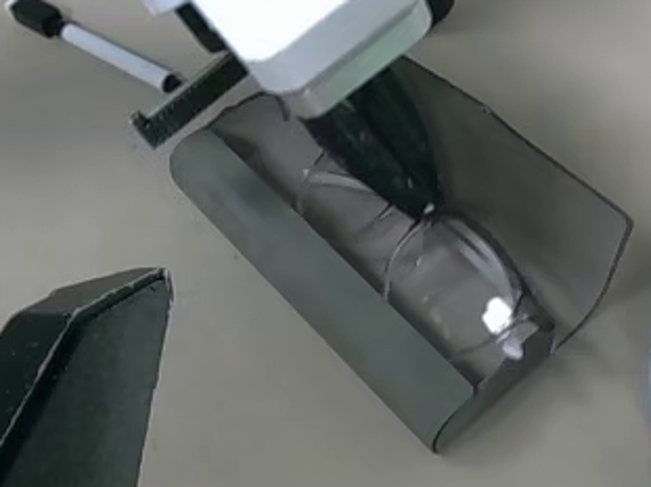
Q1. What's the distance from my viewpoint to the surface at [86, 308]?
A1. Around 0.083 m

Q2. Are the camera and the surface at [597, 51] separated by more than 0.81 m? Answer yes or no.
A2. No

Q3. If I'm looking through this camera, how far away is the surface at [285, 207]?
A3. Around 0.301 m

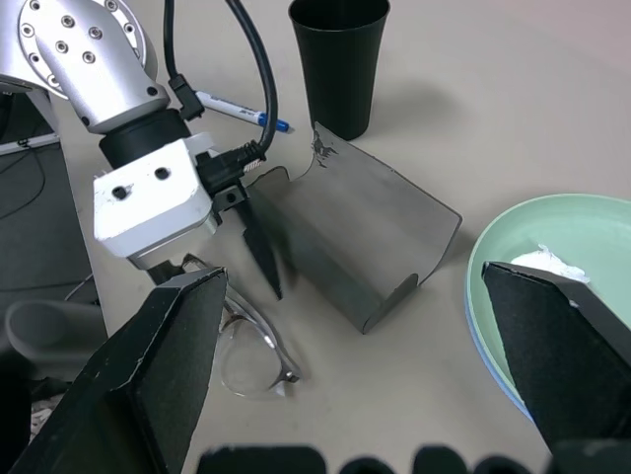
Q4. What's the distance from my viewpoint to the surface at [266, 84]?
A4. Around 0.201 m

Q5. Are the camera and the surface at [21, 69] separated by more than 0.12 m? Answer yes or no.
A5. Yes

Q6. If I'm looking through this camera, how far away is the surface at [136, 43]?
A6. Around 0.209 m

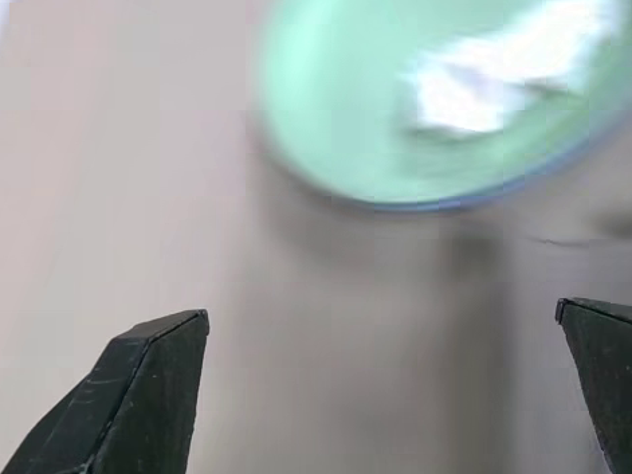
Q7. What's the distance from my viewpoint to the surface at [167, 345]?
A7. Around 0.083 m

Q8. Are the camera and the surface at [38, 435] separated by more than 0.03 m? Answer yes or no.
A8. Yes

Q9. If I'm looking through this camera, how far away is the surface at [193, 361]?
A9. Around 0.096 m

